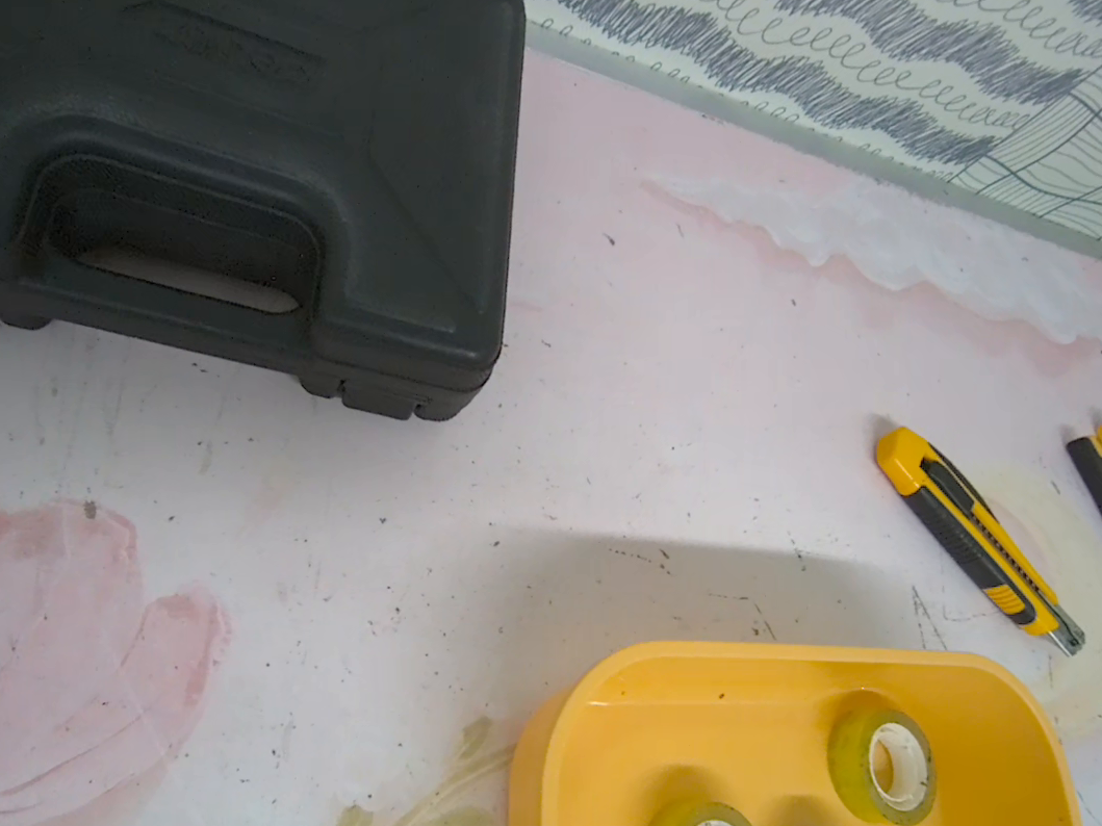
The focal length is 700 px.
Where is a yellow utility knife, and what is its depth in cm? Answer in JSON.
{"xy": [930, 484], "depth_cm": 38.4}
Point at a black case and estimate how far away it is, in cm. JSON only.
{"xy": [209, 81], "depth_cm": 24.7}
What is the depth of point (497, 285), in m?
0.268
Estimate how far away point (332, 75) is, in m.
0.265
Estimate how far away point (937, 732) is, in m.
0.333
